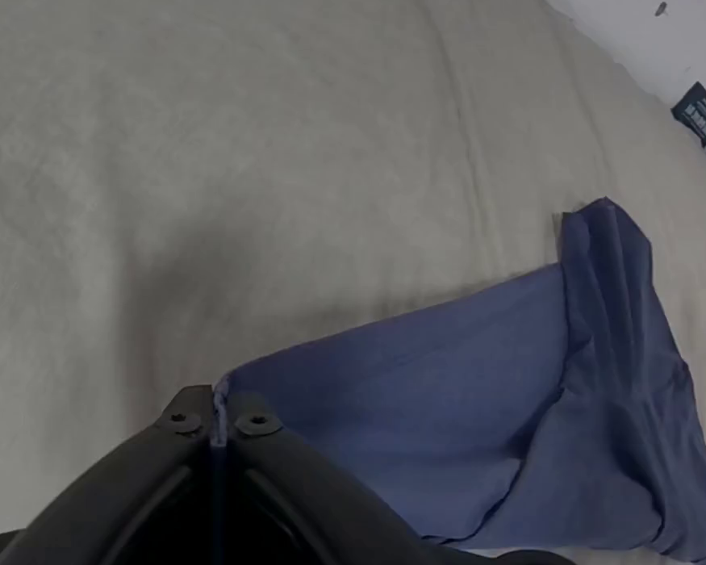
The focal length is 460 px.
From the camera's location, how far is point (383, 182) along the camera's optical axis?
29.3 centimetres

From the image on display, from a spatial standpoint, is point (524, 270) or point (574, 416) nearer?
point (574, 416)

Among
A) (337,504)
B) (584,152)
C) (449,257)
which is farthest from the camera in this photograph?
(584,152)

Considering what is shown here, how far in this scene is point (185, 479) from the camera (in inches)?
3.05

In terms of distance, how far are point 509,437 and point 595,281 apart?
6.26 inches

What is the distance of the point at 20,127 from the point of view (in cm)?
18.2

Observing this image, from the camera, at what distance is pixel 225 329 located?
20.4 centimetres

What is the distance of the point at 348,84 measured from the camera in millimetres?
321

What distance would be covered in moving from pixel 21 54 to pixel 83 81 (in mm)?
46

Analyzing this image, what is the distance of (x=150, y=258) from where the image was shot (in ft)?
0.65

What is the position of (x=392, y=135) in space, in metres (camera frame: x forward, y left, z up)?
(0.319, -0.031, 0.103)

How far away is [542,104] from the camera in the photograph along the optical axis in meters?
0.48

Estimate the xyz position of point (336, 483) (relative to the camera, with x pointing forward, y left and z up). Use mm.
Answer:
(77, 1, -35)

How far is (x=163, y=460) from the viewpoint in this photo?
0.256 ft

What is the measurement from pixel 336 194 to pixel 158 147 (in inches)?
4.22

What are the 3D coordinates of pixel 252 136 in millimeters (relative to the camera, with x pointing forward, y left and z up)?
(256, 57, 86)

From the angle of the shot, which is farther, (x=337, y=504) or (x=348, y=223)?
(x=348, y=223)

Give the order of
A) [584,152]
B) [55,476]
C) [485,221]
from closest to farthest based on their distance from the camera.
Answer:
[55,476], [485,221], [584,152]

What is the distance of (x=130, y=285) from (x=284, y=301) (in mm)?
75

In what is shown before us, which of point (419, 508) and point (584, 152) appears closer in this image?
point (419, 508)

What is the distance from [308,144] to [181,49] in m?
0.11

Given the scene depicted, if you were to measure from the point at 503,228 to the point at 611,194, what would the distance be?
0.765 ft

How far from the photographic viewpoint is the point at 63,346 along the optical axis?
163 millimetres
